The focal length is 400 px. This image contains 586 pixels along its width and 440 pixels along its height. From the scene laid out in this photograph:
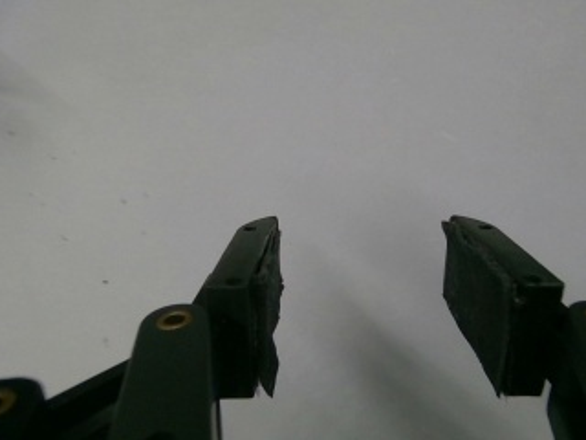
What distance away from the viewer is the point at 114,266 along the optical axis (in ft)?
0.553

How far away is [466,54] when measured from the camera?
21.3cm

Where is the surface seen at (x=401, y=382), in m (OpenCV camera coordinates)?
(0.037, 0.055, 0.131)

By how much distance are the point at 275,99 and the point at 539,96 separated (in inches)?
5.31

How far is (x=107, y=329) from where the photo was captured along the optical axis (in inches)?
6.10

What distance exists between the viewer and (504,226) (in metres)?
0.156

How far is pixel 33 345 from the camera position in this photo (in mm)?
155

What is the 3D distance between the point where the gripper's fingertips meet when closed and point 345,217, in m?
0.056

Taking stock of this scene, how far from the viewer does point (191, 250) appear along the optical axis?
16.8 centimetres

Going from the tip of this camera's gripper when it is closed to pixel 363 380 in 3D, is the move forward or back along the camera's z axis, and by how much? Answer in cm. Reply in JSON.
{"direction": "forward", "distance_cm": 2.2}

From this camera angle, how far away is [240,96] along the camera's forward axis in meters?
0.215

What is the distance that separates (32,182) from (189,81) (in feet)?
0.307

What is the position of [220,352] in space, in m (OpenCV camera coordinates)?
(-0.013, 0.024, 0.073)

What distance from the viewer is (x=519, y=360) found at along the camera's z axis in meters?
0.068

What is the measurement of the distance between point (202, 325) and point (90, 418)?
0.022 metres

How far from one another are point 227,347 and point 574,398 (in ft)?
0.193

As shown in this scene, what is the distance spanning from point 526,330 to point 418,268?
0.278 ft

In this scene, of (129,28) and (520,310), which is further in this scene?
(129,28)

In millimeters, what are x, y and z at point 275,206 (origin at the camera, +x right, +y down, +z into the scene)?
(-7, -6, 172)

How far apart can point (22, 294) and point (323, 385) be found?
12.5 cm

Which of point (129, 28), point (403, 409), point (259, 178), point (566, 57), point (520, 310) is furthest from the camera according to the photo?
point (129, 28)

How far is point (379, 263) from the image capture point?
154mm

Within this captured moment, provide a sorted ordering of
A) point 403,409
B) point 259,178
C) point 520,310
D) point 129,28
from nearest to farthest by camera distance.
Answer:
point 520,310, point 403,409, point 259,178, point 129,28

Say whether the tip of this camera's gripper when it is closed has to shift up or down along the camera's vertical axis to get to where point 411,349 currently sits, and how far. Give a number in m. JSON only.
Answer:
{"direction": "down", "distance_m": 0.037}

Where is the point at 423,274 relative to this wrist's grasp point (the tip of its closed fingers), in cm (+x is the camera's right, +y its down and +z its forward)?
(3.2, 1.2, 3.9)

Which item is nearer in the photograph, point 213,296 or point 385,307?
point 213,296

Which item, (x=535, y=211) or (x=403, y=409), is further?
(x=535, y=211)
